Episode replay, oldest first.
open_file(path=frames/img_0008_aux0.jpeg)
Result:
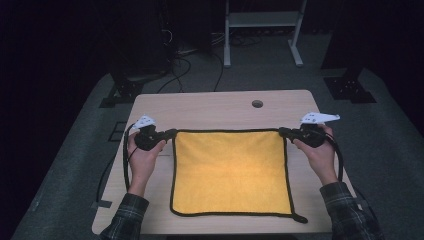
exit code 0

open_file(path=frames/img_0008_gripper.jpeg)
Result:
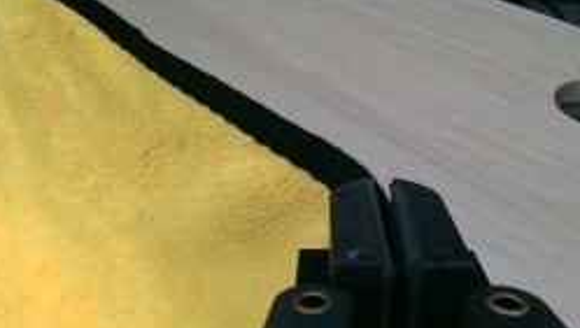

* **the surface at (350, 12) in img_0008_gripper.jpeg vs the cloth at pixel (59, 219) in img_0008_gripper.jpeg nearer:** The cloth at pixel (59, 219) in img_0008_gripper.jpeg
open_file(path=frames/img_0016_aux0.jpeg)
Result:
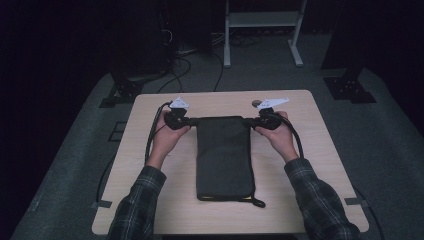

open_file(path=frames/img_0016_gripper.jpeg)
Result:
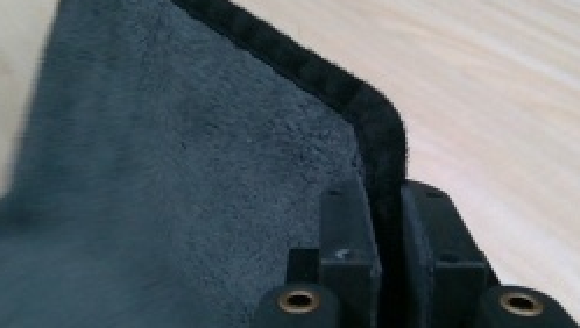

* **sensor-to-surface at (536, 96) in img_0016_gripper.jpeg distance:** 255 mm
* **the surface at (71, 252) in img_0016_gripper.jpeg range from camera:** 228 mm
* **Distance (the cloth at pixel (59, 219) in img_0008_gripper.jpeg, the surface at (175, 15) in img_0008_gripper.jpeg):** 232 mm
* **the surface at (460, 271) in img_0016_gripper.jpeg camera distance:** 71 mm
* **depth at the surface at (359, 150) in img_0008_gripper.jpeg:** 297 mm
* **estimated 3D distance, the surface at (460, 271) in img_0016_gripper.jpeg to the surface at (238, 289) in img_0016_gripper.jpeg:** 117 mm
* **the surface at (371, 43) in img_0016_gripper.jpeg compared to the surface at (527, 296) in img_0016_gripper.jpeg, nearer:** The surface at (527, 296) in img_0016_gripper.jpeg
